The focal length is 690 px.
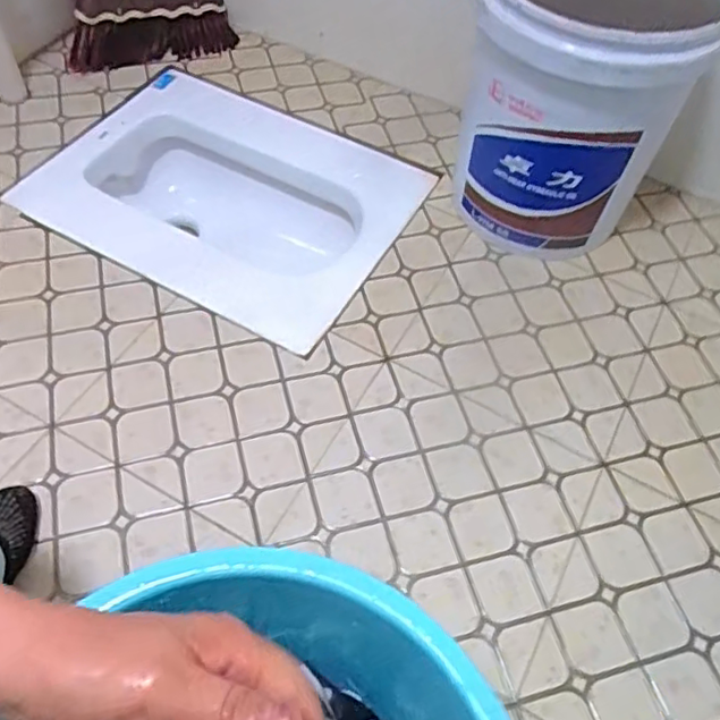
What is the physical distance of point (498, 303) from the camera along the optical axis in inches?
39.70

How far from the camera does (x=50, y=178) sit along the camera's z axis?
3.655ft

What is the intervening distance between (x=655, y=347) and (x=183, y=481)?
0.669m

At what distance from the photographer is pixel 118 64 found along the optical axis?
141.5 cm

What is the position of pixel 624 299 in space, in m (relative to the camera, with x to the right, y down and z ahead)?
(0.392, -0.090, 1.021)

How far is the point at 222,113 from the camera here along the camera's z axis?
122.6cm

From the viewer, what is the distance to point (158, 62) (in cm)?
139.9

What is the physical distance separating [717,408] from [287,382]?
1.876 ft

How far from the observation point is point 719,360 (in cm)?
96.6

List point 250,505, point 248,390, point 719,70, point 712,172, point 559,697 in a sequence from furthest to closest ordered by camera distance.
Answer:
point 712,172
point 719,70
point 248,390
point 250,505
point 559,697

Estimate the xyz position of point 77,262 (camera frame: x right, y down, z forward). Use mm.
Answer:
(-425, -147, 1020)

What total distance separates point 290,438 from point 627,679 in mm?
452

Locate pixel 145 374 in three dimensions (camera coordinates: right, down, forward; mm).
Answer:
(-286, 19, 912)

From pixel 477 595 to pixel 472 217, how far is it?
1.875 ft

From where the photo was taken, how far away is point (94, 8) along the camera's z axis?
1.313m

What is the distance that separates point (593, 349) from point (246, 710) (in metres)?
0.800

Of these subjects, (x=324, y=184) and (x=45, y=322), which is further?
(x=324, y=184)

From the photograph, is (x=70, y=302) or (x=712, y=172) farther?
(x=712, y=172)

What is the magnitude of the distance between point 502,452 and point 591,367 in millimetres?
191

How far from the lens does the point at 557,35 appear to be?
0.766 meters

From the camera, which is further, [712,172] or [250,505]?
[712,172]

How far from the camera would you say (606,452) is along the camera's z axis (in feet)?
2.867

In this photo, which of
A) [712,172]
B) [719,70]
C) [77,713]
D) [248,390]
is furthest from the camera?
[712,172]
